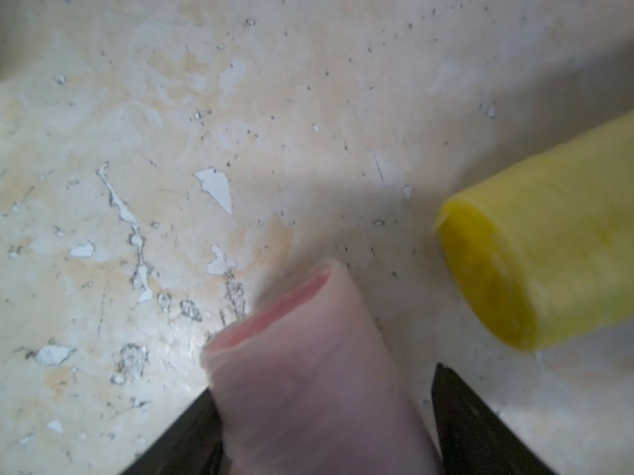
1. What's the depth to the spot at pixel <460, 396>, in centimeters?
~7.6 cm
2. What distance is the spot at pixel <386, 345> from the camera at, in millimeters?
~113 mm
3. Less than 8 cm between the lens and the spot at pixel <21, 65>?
no
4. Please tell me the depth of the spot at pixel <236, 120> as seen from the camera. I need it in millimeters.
~110 mm
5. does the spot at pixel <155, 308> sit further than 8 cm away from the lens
yes
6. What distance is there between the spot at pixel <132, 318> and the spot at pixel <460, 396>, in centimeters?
~13.0 cm
